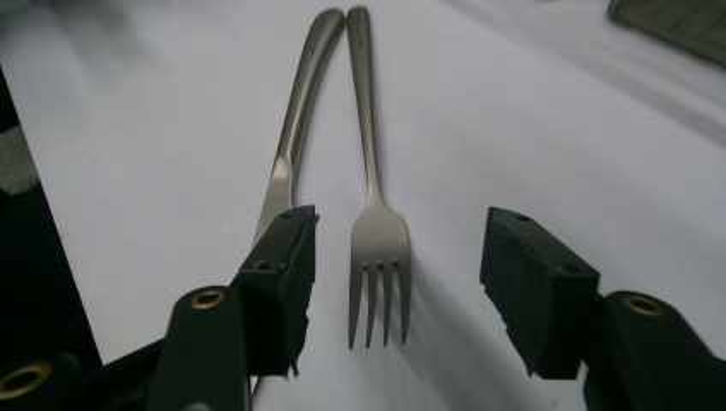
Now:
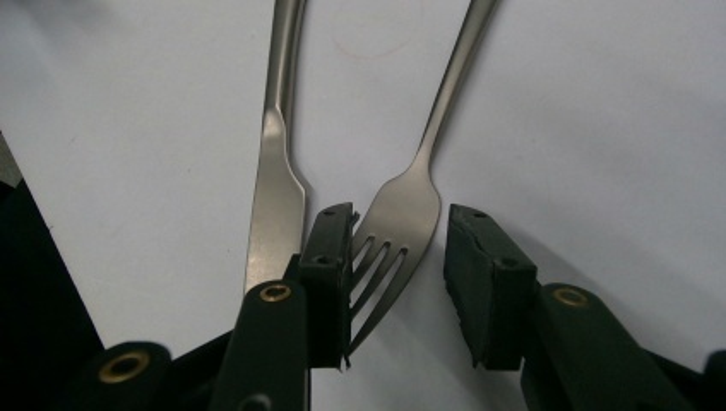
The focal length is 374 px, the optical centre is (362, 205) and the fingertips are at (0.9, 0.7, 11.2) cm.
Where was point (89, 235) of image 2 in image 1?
[99, 246]
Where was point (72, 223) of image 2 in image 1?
[84, 233]
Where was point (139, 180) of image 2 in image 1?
[154, 202]
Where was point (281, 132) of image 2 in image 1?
[288, 176]
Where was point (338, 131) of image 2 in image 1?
[337, 180]
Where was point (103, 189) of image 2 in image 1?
[118, 206]
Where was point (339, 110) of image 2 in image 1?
[340, 163]
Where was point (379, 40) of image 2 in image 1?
[380, 110]
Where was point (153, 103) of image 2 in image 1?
[176, 136]
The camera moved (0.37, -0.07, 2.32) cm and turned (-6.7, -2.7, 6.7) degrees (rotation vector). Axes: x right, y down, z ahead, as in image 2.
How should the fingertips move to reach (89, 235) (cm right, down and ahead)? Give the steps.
Same point in image 1: (99, 246)
Lens distortion: small
Corrected for the turn = (99, 246) rotated by (6.7, 2.7, -6.7) degrees = (131, 230)
Parallax in x = 131 − 89 = 42 px
Pixels from centre = 131 − 362 = -231 px
Depth = (focal length × move right − pixels from centre × move ahead) / parallax = (374 × 0.37 − (-231) × 2.32) / 42 = (138.38 − (-535.92)) / 42 = 674.3 / 42 = 16.1 cm
Right of the camera = (x − centre x) × depth / focal length = (89 − 362) × 16.1 / 374 = -11.8 cm
Down from the camera = (y − centre y) × depth / focal length = (235 − 205) × 16.1 / 374 = 1.3 cm
Offset = (right, down, depth) − fingertips = (-11.8, 1.3, 16.1) − (0.9, 0.7, 11.2) = (-12.7, 0.6, 4.9) cm
Between the fingers? no
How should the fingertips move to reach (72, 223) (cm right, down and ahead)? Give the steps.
Same point in image 1: (84, 233)
Lens distortion: small
Corrected for the turn = (84, 233) rotated by (6.7, 2.7, -6.7) degrees = (115, 219)
Parallax in x = 115 − 72 = 43 px
Pixels from centre = 115 − 362 = -247 px
Depth = (focal length × move right − pixels from centre × move ahead) / parallax = (374 × 0.37 − (-247) × 2.32) / 43 = (138.38 − (-573.04)) / 43 = 711.42 / 43 = 16.5 cm
Right of the camera = (x − centre x) × depth / focal length = (72 − 362) × 16.5 / 374 = -12.8 cm
Down from the camera = (y − centre y) × depth / focal length = (223 − 205) × 16.5 / 374 = 0.8 cm
Offset = (right, down, depth) − fingertips = (-12.8, 0.8, 16.5) − (0.9, 0.7, 11.2) = (-13.7, 0.1, 5.3) cm
Between the fingers? no
